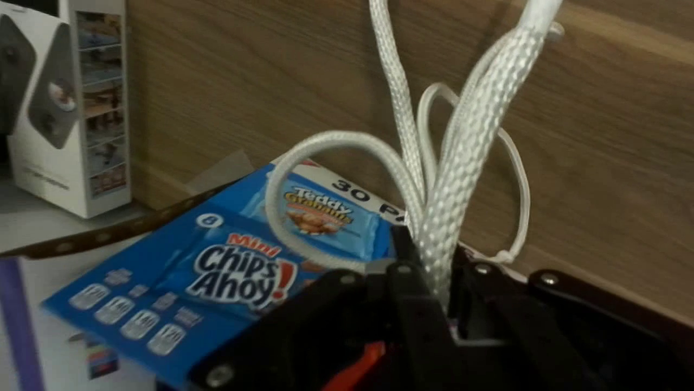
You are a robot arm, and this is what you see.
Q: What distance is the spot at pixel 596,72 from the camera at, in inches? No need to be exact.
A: 10
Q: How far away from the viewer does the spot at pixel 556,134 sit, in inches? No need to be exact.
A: 11
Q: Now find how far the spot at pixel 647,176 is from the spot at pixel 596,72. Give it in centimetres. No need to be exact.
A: 8
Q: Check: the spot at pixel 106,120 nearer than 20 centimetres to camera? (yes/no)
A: no
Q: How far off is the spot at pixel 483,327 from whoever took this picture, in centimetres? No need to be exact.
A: 11
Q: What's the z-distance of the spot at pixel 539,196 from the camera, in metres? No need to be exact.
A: 0.31
